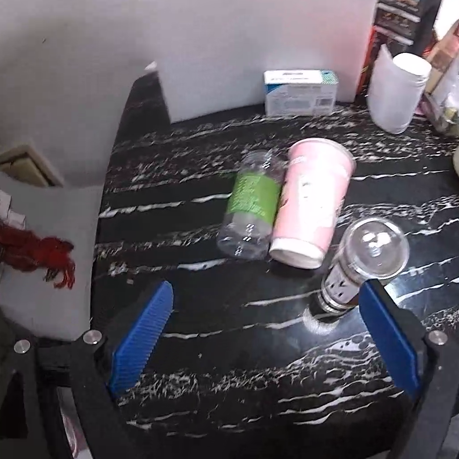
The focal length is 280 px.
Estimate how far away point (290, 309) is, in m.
0.301
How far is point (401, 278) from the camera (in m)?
0.314
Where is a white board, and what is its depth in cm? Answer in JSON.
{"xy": [216, 33], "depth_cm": 35.9}
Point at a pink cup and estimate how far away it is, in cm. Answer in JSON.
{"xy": [320, 169], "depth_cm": 30.9}
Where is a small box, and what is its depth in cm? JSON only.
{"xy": [302, 92], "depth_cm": 43.3}
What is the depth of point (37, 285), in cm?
56.8
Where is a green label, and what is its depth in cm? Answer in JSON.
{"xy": [255, 193], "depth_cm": 31.7}
